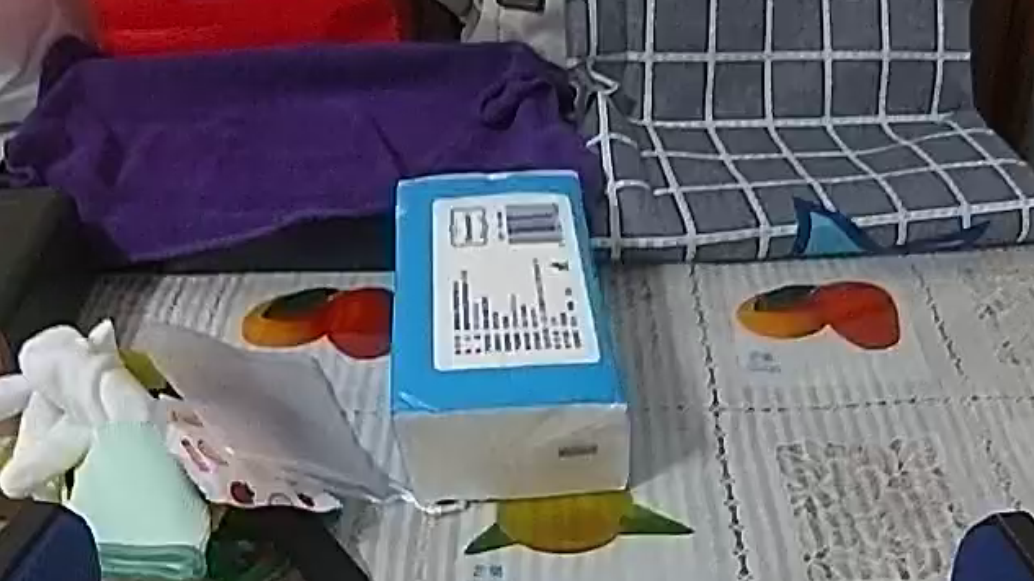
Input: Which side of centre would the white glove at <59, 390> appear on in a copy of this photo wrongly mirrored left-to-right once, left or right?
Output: right
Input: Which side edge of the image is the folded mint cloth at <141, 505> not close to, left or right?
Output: right
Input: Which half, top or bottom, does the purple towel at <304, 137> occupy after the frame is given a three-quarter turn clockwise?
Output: bottom
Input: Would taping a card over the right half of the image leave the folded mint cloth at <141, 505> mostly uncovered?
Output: yes
